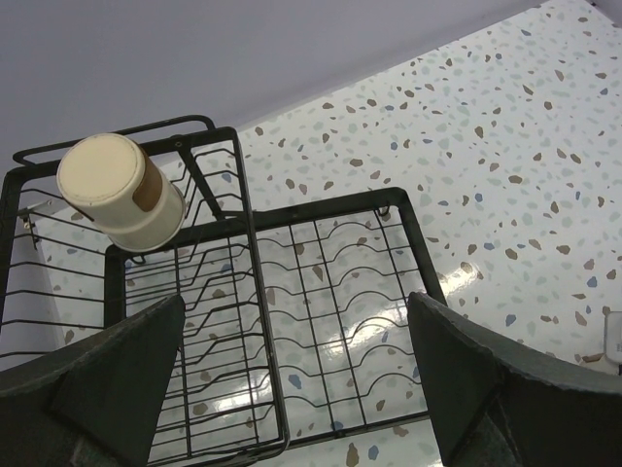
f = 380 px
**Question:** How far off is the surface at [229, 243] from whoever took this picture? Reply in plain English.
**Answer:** The camera sees the surface at [229, 243] at a depth of 0.539 meters.

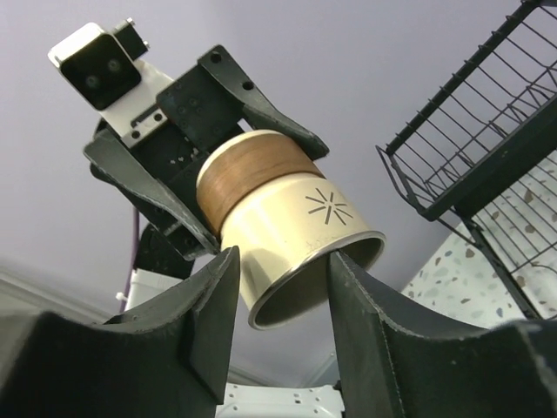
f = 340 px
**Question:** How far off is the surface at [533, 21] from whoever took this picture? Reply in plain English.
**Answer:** The camera sees the surface at [533, 21] at a depth of 0.605 meters.

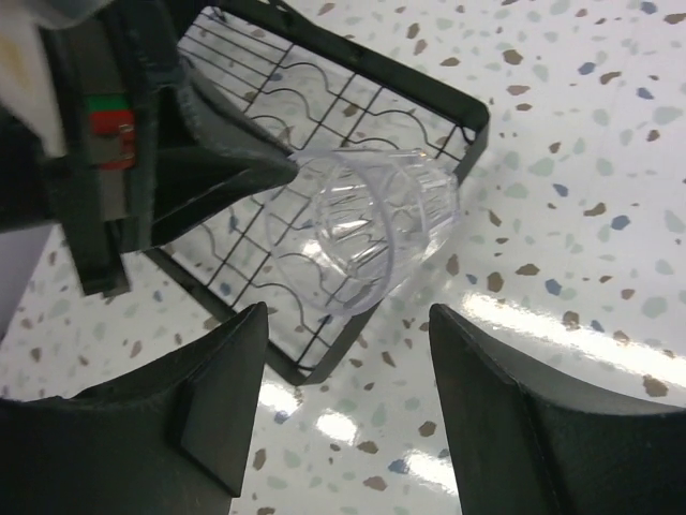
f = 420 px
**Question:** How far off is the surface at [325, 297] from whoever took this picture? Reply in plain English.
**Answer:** The camera sees the surface at [325, 297] at a depth of 0.406 meters.

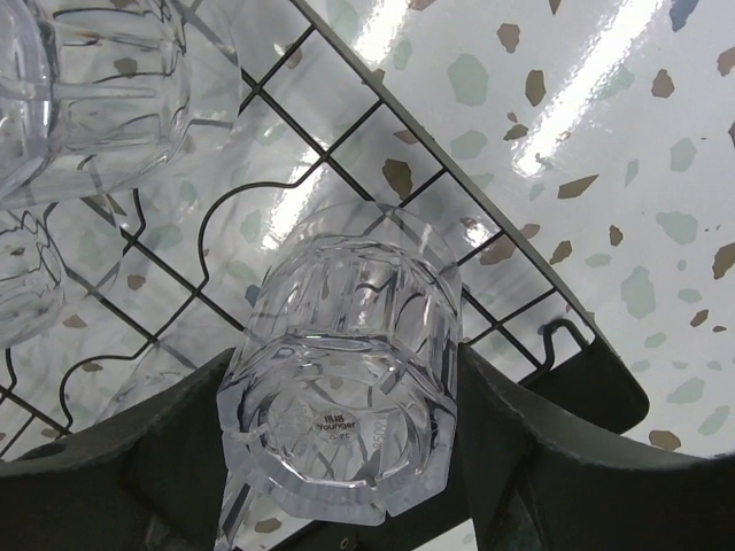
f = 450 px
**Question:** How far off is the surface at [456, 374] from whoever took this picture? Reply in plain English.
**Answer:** The camera sees the surface at [456, 374] at a depth of 0.128 meters.

